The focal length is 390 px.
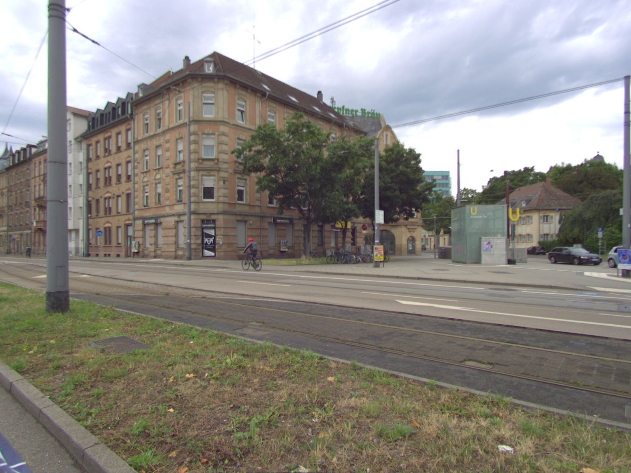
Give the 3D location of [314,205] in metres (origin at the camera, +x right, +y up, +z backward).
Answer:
(-0.16, 2.73, -35.39)

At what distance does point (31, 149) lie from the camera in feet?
200

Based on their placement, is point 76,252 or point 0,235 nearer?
point 76,252

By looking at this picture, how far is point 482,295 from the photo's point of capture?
11747mm

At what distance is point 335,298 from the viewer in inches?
418

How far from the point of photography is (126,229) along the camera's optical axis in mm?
40794

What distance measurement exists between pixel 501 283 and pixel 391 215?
23918mm

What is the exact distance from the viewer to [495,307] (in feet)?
30.7

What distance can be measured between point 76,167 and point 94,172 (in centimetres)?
483

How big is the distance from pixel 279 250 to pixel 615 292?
28.8 meters

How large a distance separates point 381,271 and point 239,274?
731 cm

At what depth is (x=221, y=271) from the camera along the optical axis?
2306cm

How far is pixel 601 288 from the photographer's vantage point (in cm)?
1391

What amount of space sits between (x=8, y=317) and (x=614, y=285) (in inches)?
720

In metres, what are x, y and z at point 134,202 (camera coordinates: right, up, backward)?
(-18.37, 3.32, -39.16)

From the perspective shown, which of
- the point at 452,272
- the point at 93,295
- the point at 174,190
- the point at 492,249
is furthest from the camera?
the point at 174,190

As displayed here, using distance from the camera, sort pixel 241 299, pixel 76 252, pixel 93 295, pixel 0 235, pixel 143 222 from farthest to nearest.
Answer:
pixel 0 235 > pixel 76 252 > pixel 143 222 > pixel 93 295 > pixel 241 299

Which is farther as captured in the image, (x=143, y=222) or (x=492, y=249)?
(x=143, y=222)

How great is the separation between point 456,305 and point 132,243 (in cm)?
3649

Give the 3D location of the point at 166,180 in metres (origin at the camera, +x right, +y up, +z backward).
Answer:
(-13.58, 4.99, -35.30)

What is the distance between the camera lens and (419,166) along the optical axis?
1517 inches

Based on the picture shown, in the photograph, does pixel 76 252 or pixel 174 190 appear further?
pixel 76 252

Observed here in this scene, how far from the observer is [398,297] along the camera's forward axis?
11.1 metres
